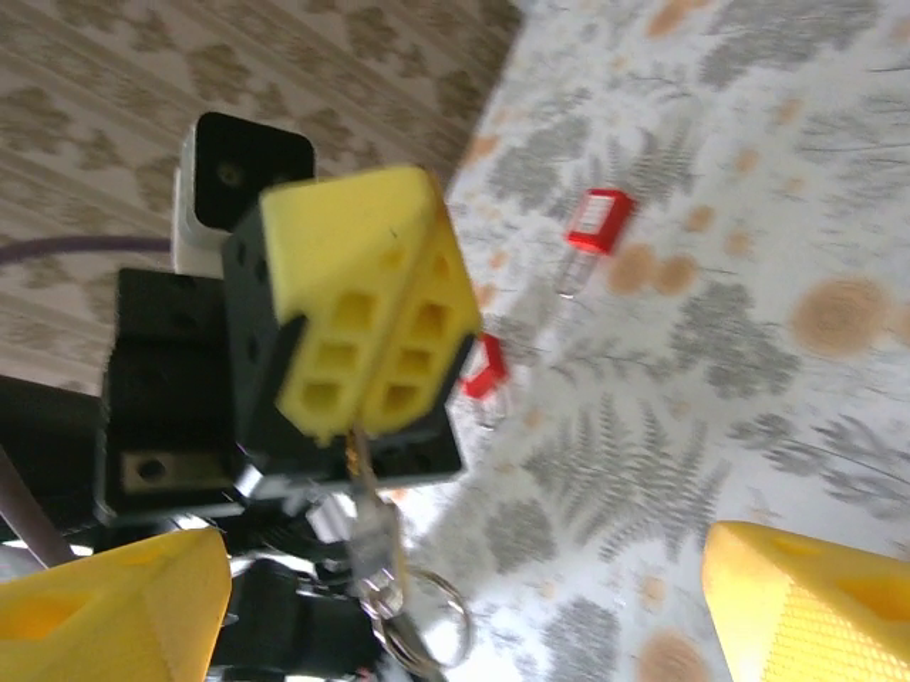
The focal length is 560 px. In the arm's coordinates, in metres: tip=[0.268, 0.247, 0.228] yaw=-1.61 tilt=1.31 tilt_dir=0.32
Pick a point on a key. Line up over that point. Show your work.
Key: at (373, 539)
Where the gripper would land: right of the image
Gap right in the image ≈ -0.039 m
Gap up in the image ≈ 0.014 m
Image right, in the arm's axes = (cos(yaw), sin(yaw)) = (cos(-1.61), sin(-1.61)) = (-0.039, -0.999)
Image up, in the arm's axes = (-sin(yaw), cos(yaw)) = (0.999, -0.039)
Move = gap right × image right + gap up × image up = -0.039 × (-0.039, -0.999) + 0.014 × (0.999, -0.039) = (0.016, 0.038) m
New position = tip + move = (0.268, 0.247) + (0.016, 0.038) = (0.284, 0.285) m
Length of the move = √(0.016² + 0.038²) = 0.041 m
Lined up to begin with (within 0.02 m)? 0.041 ≥ 0.02, so no
